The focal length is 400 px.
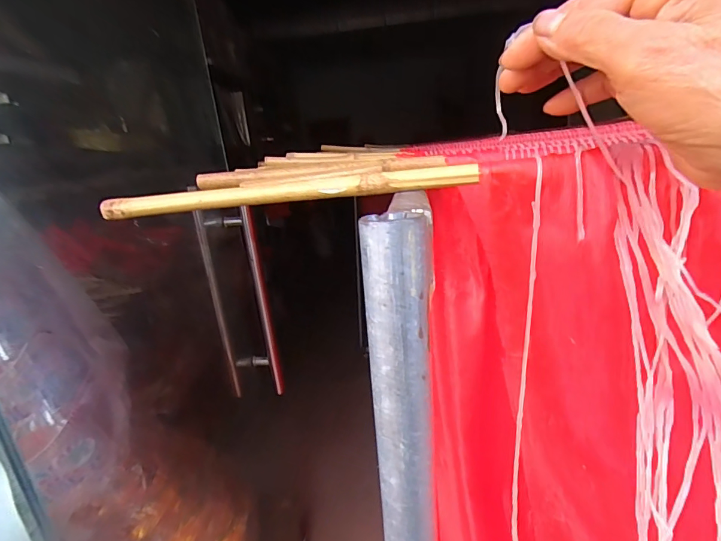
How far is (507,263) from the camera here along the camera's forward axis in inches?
9.55

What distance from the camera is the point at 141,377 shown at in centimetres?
122.5

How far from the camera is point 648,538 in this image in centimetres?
28.0

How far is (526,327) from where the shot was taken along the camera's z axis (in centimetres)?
25.0

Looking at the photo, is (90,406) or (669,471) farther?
(90,406)

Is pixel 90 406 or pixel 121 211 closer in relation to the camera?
pixel 121 211

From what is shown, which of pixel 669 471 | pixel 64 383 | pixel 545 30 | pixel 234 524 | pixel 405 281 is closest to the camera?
pixel 405 281

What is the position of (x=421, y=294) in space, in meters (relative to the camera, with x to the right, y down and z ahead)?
(0.024, 0.009, 0.156)

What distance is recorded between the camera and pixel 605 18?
6.47 inches

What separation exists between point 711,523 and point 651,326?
152 millimetres

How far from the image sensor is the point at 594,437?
10.79 inches

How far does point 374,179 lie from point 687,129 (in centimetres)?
14.1

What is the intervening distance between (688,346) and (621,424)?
0.064 meters

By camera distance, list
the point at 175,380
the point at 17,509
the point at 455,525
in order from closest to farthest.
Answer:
the point at 455,525, the point at 17,509, the point at 175,380

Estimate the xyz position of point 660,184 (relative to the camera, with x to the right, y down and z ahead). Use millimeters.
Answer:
(161, -46, 216)

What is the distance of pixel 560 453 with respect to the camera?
0.926ft

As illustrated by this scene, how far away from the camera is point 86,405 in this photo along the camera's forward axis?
0.535m

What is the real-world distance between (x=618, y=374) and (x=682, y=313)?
5.0 cm

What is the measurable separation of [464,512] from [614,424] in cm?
23.6

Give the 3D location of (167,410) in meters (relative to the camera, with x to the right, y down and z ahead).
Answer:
(-0.644, 0.467, 1.351)

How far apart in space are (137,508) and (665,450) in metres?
0.900

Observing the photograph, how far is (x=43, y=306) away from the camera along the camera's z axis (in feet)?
1.733

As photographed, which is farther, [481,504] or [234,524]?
[234,524]
